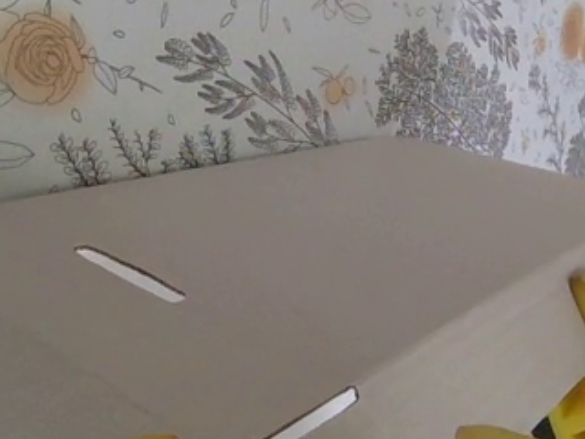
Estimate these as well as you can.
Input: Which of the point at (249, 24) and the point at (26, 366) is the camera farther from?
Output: The point at (249, 24).
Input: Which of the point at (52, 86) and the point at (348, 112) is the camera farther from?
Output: The point at (348, 112).
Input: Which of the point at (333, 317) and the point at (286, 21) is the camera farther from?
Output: The point at (286, 21).
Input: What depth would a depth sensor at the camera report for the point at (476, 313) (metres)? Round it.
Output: 0.15 metres.
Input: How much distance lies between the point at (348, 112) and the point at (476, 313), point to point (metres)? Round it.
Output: 0.19 metres.
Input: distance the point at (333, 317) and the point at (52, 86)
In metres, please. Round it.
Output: 0.12 metres.
